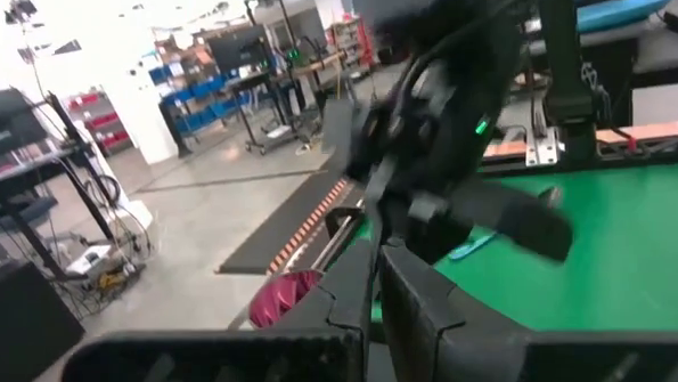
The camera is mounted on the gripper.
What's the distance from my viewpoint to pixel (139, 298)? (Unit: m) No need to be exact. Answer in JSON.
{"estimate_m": 2.48}

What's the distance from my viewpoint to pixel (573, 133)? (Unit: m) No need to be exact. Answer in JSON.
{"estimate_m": 0.61}

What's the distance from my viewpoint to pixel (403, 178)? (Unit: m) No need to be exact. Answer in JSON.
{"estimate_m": 0.24}

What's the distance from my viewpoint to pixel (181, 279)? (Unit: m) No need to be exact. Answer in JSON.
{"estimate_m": 2.52}

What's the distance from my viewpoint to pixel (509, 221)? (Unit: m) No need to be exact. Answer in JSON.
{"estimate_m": 0.18}

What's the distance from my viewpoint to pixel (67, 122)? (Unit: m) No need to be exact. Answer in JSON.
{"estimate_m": 2.76}

